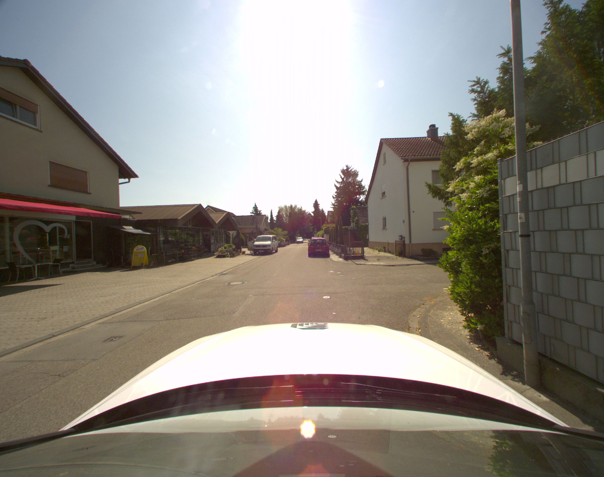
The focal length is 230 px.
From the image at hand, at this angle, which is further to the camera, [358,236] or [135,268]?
[358,236]

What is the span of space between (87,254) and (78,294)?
7.98m

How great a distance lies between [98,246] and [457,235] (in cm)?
1824

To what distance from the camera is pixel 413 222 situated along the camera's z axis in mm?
15006

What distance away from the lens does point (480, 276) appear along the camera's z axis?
2986 mm

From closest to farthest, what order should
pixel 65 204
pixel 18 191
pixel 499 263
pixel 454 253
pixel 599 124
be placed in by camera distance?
pixel 599 124
pixel 499 263
pixel 454 253
pixel 18 191
pixel 65 204

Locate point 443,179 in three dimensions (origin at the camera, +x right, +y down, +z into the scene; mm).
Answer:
(3088, -1276, 5079)

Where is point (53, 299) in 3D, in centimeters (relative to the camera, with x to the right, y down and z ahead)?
(-766, 186, 684)

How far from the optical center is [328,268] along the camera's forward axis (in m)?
11.3

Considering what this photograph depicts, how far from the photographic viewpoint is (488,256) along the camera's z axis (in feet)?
9.64

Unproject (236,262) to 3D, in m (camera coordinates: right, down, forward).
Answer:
(-5.07, 1.80, 16.43)

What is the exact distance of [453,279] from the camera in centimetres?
327

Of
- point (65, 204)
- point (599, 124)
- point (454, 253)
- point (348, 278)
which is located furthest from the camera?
point (65, 204)

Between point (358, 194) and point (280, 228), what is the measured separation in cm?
2187

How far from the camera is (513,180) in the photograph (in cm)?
232

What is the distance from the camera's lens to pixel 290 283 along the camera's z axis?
766 centimetres

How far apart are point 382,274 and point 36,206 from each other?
14.2 m

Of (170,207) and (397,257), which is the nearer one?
(397,257)

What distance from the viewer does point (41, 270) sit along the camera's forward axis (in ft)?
34.8

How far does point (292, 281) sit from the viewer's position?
813cm

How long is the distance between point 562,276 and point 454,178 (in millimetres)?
3505

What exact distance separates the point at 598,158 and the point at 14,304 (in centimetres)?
1166

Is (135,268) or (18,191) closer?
(18,191)
